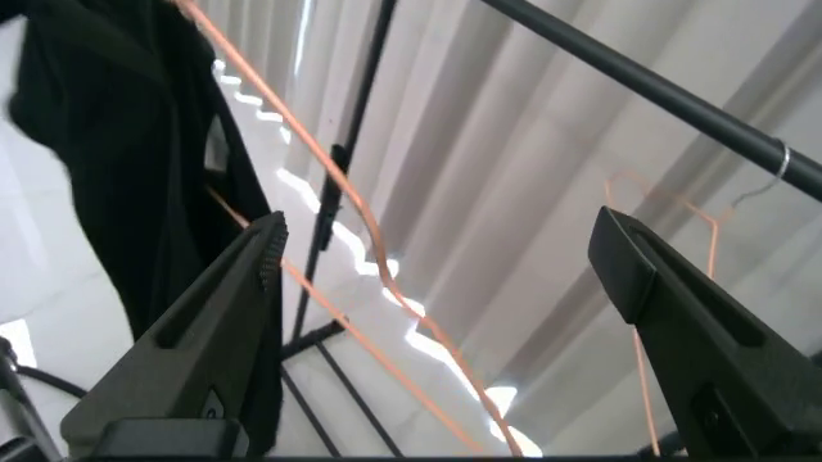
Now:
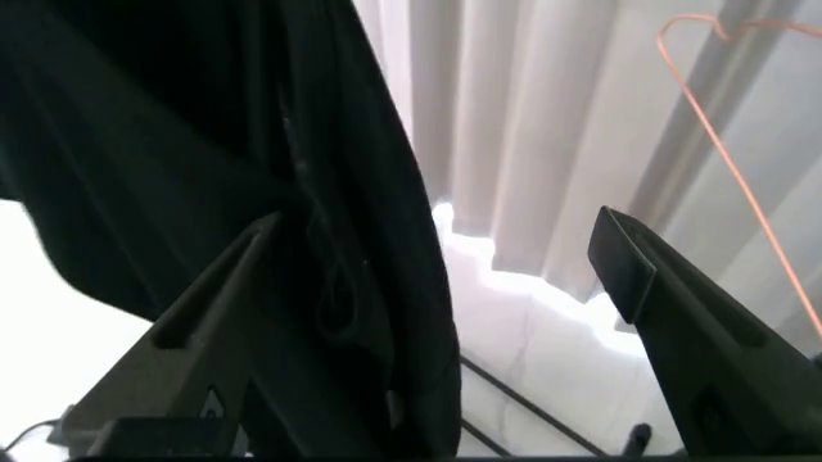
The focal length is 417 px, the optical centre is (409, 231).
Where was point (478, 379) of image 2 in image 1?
[369, 425]
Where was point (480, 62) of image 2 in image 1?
[473, 153]
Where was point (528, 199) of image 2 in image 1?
[470, 279]
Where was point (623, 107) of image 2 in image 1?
[569, 229]
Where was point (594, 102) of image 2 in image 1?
[549, 217]
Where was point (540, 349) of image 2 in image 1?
[433, 417]
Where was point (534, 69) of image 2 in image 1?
[513, 175]
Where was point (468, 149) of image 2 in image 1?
[435, 218]
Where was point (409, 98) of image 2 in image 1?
[403, 157]
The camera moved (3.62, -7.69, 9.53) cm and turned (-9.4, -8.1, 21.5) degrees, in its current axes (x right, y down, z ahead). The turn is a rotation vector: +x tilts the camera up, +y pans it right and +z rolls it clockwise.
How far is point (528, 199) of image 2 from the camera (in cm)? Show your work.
Match in image 1: (470, 279)
Lens distortion: small
Without the rotation = (470, 279) rotated by (9.4, 8.1, -21.5) degrees = (532, 175)
Disparity in y = 175 - 199 = -24 px
Pixels from centre = 175 - 231 = -56 px
Depth = (focal length * move down - pixels from centre * move ahead) / disparity = (417 * (-7.69) - (-56) * 9.53) / (-24) = (-3206.73 - (-533.68)) / (-24) = -2673.05 / (-24) = 111.4 cm
